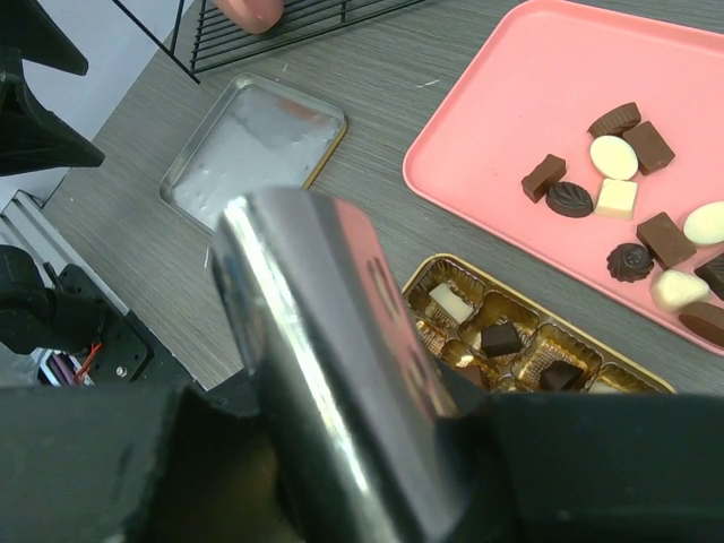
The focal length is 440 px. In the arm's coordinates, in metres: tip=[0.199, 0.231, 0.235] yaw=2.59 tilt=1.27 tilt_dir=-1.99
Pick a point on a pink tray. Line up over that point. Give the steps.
Pink tray: pixel (559, 62)
Going straight down, the gripper lands at: (468, 391)
Gap right in the image: about 0.104 m
Gap up in the image: about 0.276 m
Image right, in the arm's axes = (cos(yaw), sin(yaw)) = (cos(2.59), sin(2.59)) = (-0.852, 0.524)
Image up, in the arm's axes = (-sin(yaw), cos(yaw)) = (-0.524, -0.852)
Move = gap right * image right + gap up * image up = 0.104 * (-0.852, 0.524) + 0.276 * (-0.524, -0.852) = (-0.233, -0.181) m
New position = tip + move = (0.199, 0.231) + (-0.233, -0.181) = (-0.034, 0.050) m
Distance to move = sqrt((-0.233)^2 + (-0.181)^2) = 0.295 m
Already lined up (within 0.02 m)? 0.295 >= 0.02, so no
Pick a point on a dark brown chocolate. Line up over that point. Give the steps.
Dark brown chocolate: pixel (660, 234)
Going straight down, the gripper lands at: (468, 391)
Gap right in the image: about 0.143 m
Gap up in the image: about 0.098 m
Image right, in the arm's axes = (cos(yaw), sin(yaw)) = (cos(2.59), sin(2.59)) = (-0.852, 0.524)
Image up, in the arm's axes = (-sin(yaw), cos(yaw)) = (-0.524, -0.852)
Move = gap right * image right + gap up * image up = 0.143 * (-0.852, 0.524) + 0.098 * (-0.524, -0.852) = (-0.173, -0.009) m
New position = tip + move = (0.199, 0.231) + (-0.173, -0.009) = (0.026, 0.222) m
Distance to move = sqrt((-0.173)^2 + (-0.009)^2) = 0.173 m
Already lined up (within 0.02 m)? 0.173 >= 0.02, so no
